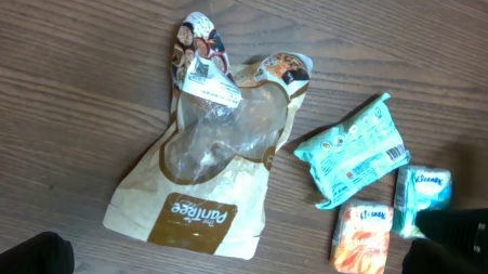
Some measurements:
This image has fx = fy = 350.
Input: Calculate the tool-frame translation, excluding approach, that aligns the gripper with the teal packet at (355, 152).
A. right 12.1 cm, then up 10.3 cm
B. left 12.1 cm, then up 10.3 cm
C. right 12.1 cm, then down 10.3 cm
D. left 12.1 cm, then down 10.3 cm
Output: C
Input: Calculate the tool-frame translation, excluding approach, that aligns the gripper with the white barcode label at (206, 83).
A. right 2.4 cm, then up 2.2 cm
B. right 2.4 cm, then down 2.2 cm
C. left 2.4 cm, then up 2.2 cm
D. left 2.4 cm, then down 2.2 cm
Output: D
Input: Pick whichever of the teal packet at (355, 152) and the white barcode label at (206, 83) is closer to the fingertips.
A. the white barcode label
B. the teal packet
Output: A
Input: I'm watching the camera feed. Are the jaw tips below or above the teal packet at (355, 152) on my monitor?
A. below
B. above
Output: A
